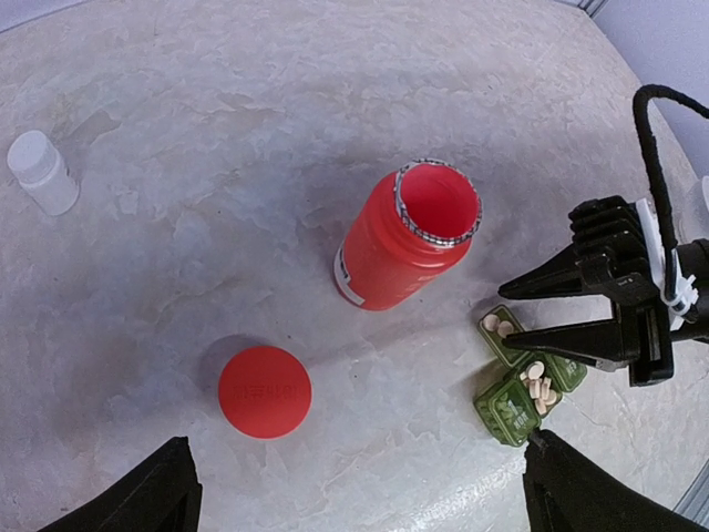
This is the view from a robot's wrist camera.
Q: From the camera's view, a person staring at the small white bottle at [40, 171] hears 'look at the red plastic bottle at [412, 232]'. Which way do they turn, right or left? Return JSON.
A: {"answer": "right"}
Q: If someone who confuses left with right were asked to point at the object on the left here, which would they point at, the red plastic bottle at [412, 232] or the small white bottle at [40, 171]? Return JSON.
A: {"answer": "the red plastic bottle"}
